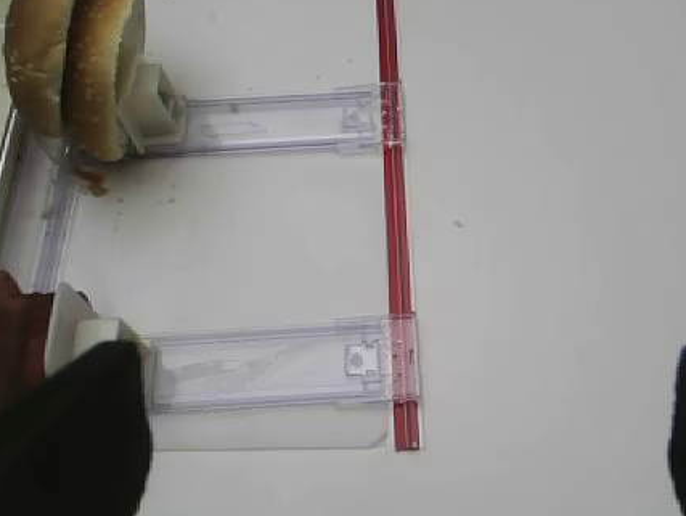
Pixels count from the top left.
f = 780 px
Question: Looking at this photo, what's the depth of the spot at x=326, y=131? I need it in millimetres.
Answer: 402 mm.

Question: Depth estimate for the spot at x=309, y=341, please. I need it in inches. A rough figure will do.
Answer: 14 in.

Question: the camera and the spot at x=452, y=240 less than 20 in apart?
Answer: Yes.

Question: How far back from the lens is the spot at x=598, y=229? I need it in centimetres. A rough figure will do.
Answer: 36 cm.

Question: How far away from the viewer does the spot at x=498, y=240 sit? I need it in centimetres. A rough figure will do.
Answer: 37 cm.

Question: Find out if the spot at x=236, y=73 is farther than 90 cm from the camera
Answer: No.

